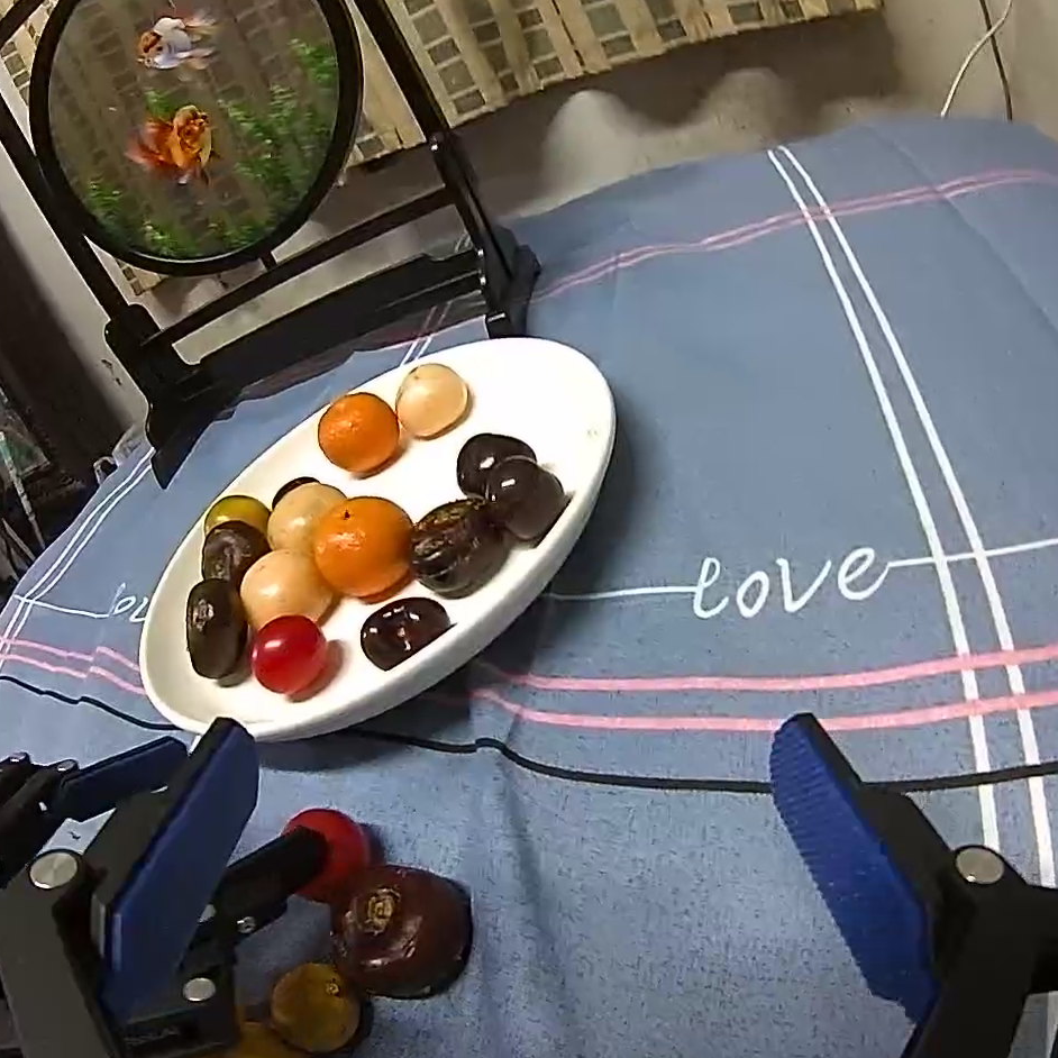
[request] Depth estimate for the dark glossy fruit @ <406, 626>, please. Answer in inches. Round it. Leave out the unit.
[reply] 9
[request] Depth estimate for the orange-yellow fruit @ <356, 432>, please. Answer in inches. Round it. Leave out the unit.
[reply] 14
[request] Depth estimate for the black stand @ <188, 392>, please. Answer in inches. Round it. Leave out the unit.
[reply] 23
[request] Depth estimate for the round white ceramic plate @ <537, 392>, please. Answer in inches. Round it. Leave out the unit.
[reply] 13
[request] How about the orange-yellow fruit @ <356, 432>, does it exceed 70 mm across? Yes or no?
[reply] No.
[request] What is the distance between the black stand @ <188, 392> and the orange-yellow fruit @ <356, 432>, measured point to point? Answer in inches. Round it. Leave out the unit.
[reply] 13
